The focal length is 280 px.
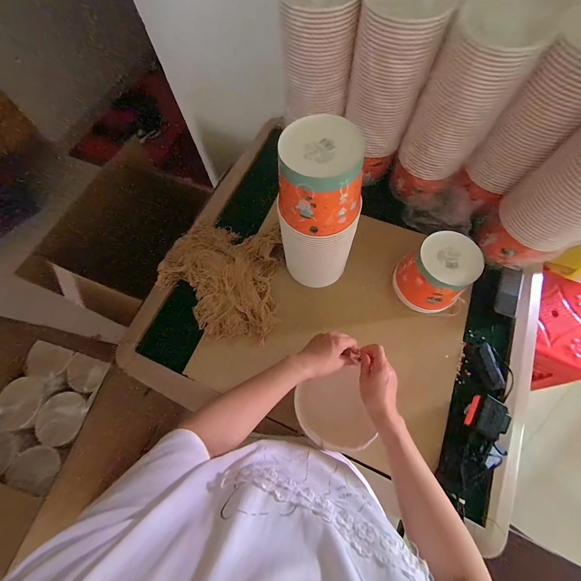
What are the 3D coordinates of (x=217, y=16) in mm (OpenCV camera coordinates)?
(-259, -972, 936)

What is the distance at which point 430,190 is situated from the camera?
2.379ft

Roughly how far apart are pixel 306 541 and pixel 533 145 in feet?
2.526

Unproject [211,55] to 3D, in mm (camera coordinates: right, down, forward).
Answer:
(-301, -890, 1007)

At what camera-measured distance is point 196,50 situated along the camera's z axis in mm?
974

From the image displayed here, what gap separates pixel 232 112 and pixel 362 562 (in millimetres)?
1430

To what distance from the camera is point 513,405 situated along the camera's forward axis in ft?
2.119

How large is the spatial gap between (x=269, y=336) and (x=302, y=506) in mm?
430

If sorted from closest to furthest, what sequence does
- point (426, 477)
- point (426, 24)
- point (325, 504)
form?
point (325, 504)
point (426, 477)
point (426, 24)

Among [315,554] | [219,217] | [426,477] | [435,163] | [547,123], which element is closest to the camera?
[315,554]

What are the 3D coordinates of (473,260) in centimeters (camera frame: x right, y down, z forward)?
(39.2, -6.7, 59.3)

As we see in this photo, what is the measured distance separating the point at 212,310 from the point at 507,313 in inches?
28.19

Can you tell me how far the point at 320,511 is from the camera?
302 millimetres

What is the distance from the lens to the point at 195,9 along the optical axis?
0.894 meters

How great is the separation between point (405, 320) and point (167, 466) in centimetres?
61.5

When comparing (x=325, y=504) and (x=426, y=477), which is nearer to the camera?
(x=325, y=504)

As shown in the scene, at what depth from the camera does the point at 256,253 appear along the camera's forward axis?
736mm

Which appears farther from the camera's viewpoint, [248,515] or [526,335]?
[526,335]

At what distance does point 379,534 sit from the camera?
30.5 cm

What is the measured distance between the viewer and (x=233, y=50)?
1032mm

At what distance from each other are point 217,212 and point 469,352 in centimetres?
78.2

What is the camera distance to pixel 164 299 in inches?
29.66
